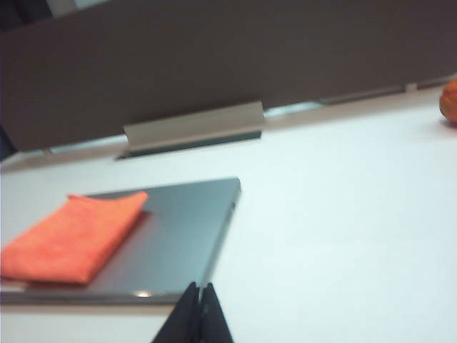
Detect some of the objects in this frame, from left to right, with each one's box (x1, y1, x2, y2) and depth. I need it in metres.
- orange cloth: [1, 192, 148, 284], 0.419 m
- gray laptop: [1, 178, 241, 304], 0.398 m

